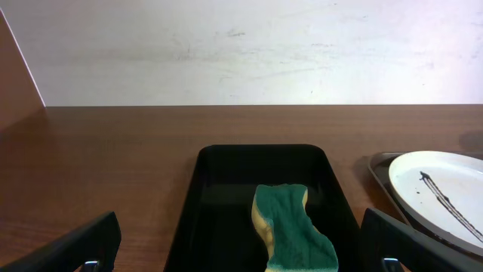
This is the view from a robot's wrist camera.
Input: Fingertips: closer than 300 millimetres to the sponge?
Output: yes
